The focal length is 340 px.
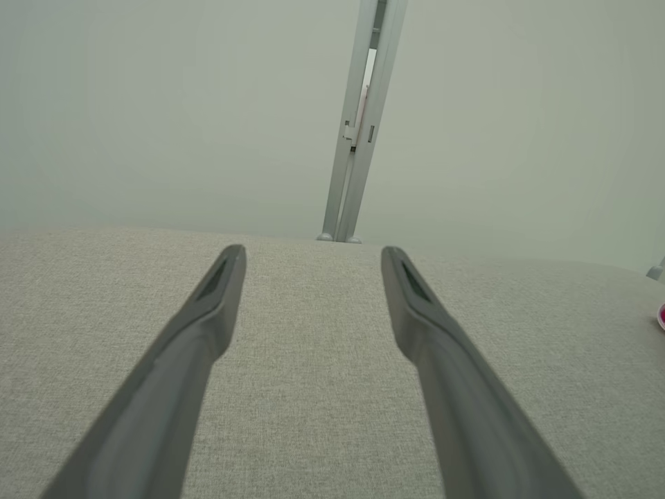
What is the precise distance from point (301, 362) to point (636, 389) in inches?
12.25

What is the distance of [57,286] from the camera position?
0.987 feet

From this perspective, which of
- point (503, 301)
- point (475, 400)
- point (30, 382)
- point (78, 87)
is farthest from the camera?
point (78, 87)

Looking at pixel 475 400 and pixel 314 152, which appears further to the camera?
pixel 314 152

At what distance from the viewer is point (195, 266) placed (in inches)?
14.53

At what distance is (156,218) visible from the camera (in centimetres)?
72.8

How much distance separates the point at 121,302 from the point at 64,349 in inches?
2.47

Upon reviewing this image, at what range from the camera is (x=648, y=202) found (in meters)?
0.926

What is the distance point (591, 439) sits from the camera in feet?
0.880

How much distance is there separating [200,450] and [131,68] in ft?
2.192

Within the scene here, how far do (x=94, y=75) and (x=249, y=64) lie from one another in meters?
0.293

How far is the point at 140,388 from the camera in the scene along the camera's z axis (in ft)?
0.193

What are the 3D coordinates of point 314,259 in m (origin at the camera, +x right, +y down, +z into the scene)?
(-0.024, 0.012, 0.435)

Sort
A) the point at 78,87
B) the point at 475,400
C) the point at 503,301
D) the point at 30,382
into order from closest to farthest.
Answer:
the point at 475,400 < the point at 30,382 < the point at 503,301 < the point at 78,87

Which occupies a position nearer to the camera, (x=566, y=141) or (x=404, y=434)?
(x=404, y=434)

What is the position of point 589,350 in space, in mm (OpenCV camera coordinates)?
(264, 104, 365)

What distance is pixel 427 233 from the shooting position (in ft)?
2.817

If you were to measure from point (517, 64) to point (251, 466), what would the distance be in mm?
832

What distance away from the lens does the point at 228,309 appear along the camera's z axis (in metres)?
0.084

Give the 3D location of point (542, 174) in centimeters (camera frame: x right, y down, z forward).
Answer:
(49.6, -17.8, 83.2)

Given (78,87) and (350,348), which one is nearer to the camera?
(350,348)

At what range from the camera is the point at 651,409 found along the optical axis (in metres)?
0.306

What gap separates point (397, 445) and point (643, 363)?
30.5 cm
